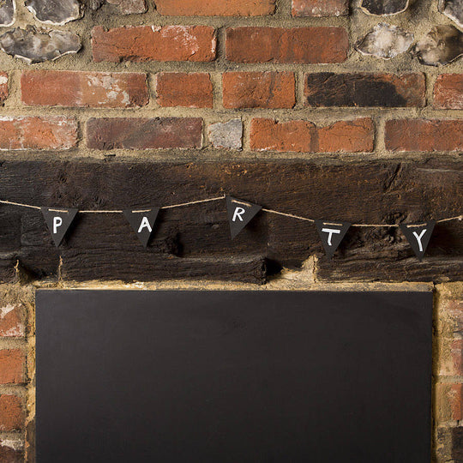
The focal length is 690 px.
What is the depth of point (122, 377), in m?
1.218
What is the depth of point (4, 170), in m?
1.215
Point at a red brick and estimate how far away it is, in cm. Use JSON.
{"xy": [84, 89], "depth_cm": 121.2}
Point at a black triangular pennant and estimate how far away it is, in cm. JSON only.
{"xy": [240, 213], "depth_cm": 121.6}
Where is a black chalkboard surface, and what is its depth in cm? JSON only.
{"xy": [235, 375], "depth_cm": 121.6}
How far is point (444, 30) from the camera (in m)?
1.207
